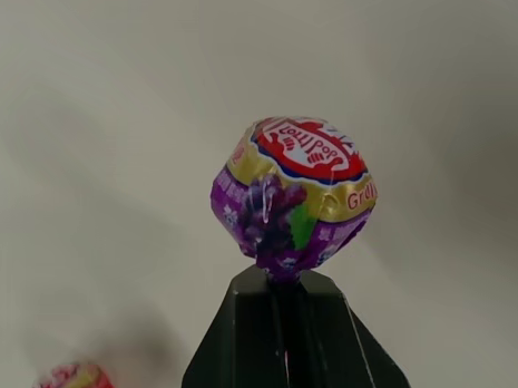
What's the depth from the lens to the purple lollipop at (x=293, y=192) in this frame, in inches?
2.9 in
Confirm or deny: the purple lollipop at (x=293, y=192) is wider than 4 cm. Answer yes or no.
no
